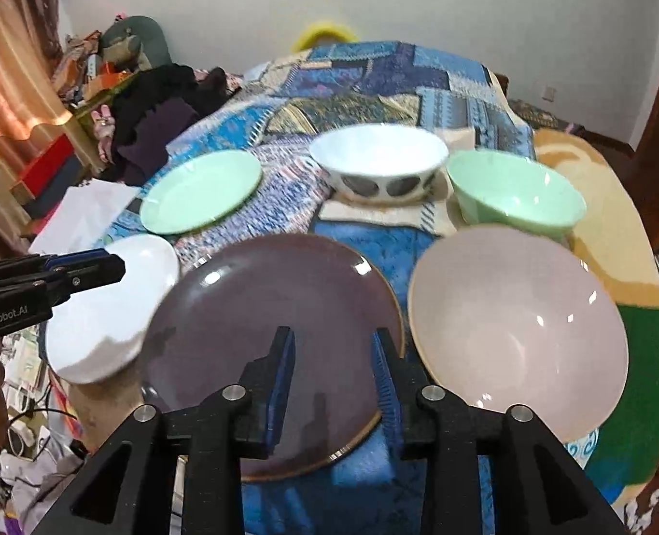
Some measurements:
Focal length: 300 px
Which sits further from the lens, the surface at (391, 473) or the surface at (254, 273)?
That's the surface at (254, 273).
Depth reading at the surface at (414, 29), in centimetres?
It's about 104.9 centimeters away.
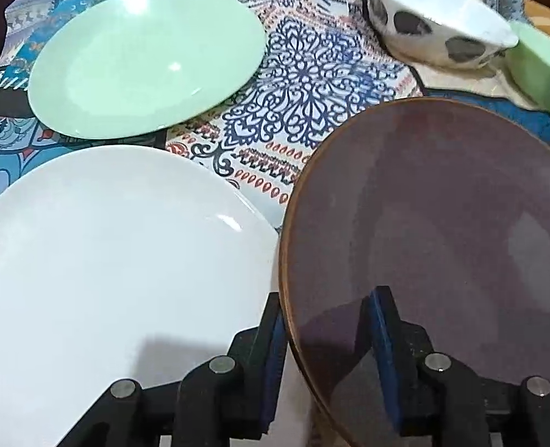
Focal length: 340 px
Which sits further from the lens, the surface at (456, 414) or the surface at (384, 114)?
That's the surface at (384, 114).
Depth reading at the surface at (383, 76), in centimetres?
It's about 19.6 centimeters away.
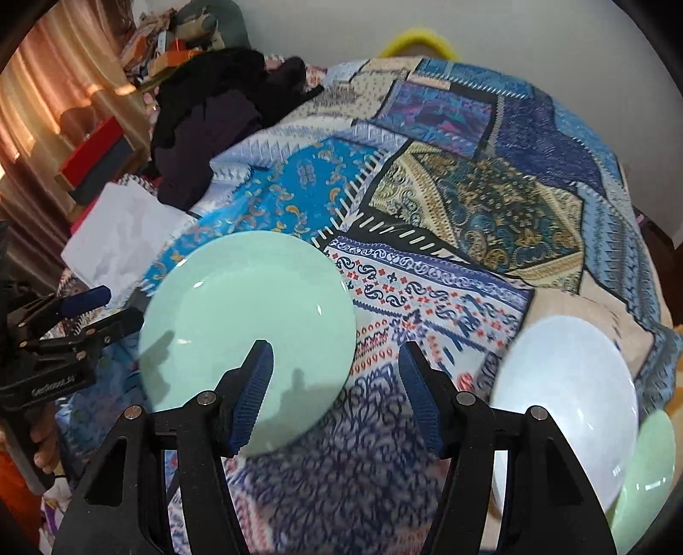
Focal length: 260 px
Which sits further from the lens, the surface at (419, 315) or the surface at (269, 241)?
That's the surface at (269, 241).
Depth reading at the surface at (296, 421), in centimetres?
It's about 14.6 centimeters away.
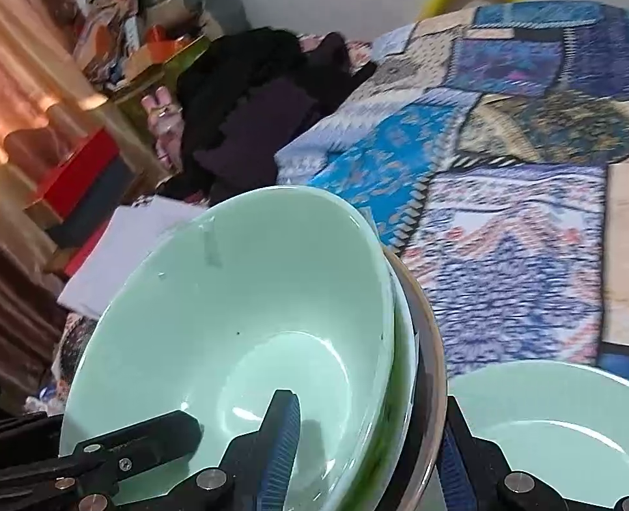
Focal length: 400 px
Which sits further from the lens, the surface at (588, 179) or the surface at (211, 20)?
That's the surface at (211, 20).
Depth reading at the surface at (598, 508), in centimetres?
It's about 5.6 centimeters away.
